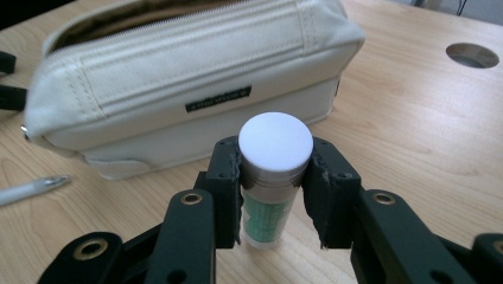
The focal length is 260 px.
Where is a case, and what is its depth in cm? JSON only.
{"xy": [190, 76], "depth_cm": 13.4}
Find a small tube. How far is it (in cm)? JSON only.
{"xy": [275, 139], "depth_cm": 9.0}
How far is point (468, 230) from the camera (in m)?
0.169
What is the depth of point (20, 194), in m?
0.196
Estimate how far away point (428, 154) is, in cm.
20.7
